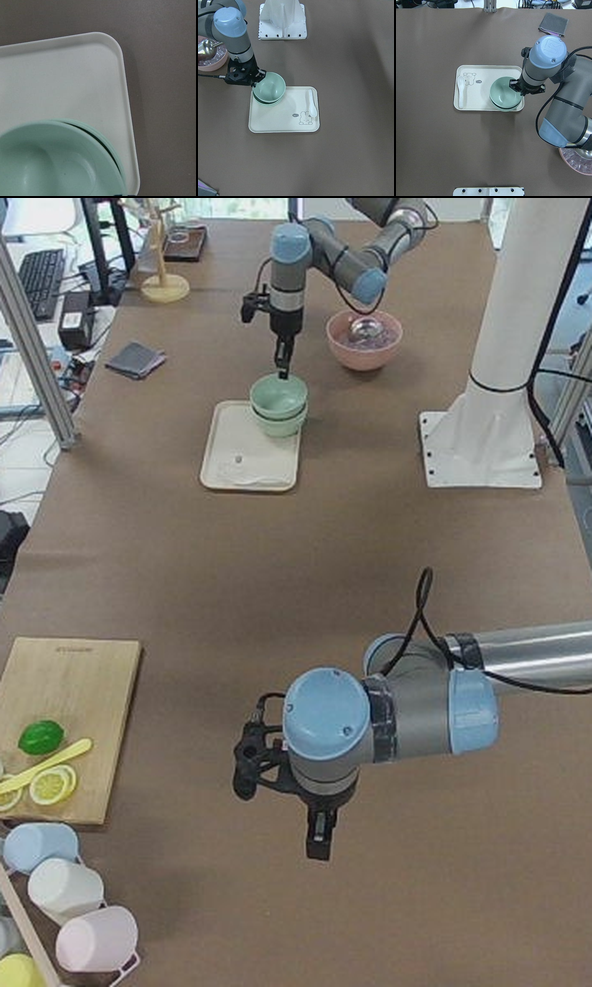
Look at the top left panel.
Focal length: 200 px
Prompt: Depth estimate for point (175, 118), please. In cm, please. Number only.
Response: 24.6

Prompt: I need to know which of point (82, 77) and the top bowl at (48, 167) is farther from the camera.
Response: point (82, 77)

Prompt: which is deeper point (55, 144) or point (59, 93)
Response: point (59, 93)

